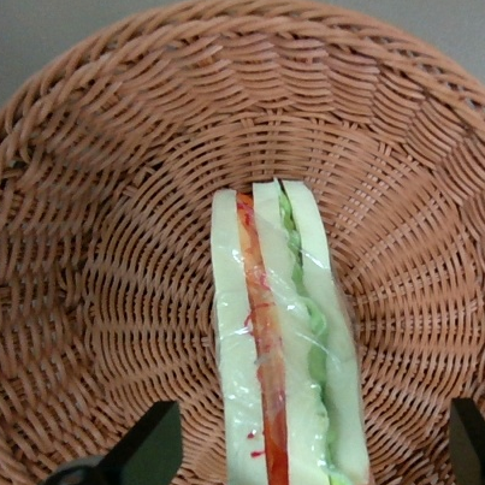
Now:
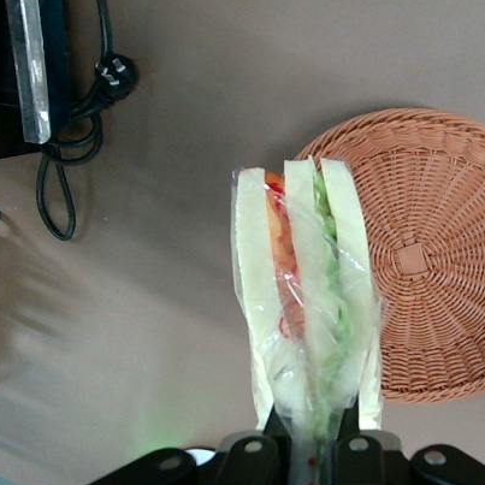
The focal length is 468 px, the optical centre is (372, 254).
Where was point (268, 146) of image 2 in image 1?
[37, 59]
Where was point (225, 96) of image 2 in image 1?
out of view
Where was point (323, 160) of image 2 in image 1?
moved
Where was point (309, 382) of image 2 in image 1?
moved
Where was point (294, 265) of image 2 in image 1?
moved
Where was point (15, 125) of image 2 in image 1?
out of view
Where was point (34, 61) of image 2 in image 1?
out of view
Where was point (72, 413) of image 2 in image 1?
out of view
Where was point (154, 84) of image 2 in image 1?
out of view
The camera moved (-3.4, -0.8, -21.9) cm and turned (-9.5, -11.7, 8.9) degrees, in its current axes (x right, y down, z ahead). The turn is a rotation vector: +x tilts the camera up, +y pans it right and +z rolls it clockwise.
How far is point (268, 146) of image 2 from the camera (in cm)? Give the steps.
Match in image 1: (37, 59)
Lens distortion: small
Without the rotation = (37, 59) rotated by (9.5, 11.7, -8.9) degrees = (118, 38)
Shift in x = 118 - 268 = -150 px
Pixels from centre = 118 - 372 = -254 px
Depth = (focal length * move right - pixels from centre * move ahead) / shift = (468 * (-3.4) - (-254) * (-21.9)) / (-150) = (-1591.2 - 5562.6) / (-150) = -7153.8 / (-150) = 47.7 cm
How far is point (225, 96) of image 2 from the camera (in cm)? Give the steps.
Match in image 1: out of view, so can't triangulate
Estimated depth ~ 46.1 cm
